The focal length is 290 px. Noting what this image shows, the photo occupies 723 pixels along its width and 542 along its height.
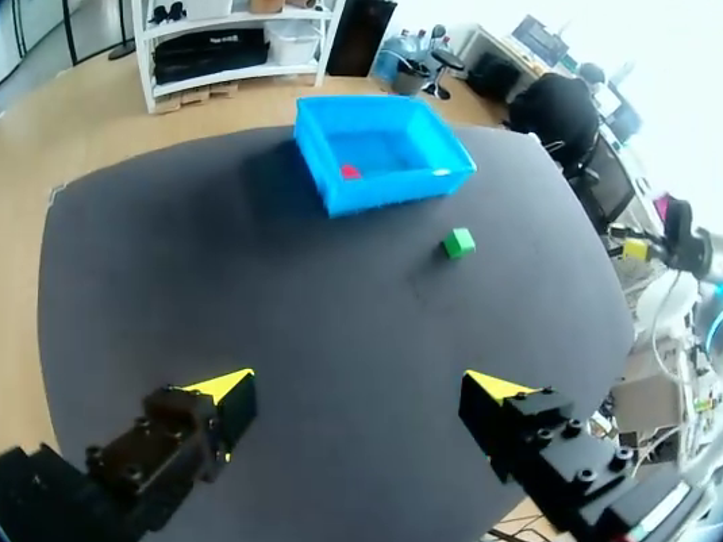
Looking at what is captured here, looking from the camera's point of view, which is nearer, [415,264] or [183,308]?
[183,308]

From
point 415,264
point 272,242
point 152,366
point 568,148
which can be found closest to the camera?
point 152,366

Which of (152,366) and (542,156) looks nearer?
(152,366)

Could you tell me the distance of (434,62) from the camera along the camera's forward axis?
1798 millimetres

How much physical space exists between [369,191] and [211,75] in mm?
1627

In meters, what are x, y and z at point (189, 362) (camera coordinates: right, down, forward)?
(-0.172, 0.092, 0.238)

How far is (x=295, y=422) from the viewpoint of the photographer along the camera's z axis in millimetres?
247

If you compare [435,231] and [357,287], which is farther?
[435,231]

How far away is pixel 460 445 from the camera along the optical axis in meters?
0.279

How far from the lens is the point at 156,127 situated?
3.709 ft

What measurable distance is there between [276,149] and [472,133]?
440 millimetres

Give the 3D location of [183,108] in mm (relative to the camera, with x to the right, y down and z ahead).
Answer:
(-1047, -958, 1230)

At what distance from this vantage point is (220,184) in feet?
1.074

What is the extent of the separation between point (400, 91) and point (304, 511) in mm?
2266

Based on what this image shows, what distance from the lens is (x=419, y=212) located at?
400 mm

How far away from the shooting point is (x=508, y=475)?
0.061 m

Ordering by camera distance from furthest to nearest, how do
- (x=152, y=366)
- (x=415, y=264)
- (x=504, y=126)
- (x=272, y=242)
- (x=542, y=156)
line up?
(x=504, y=126)
(x=542, y=156)
(x=415, y=264)
(x=272, y=242)
(x=152, y=366)

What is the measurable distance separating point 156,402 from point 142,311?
0.820ft

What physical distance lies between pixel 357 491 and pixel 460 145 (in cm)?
47.6

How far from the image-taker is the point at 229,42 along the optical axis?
3.736ft

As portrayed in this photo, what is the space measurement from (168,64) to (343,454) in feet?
6.154

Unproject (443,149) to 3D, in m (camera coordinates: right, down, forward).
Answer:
(0.134, -0.196, 0.417)

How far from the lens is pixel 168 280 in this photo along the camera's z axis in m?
0.262
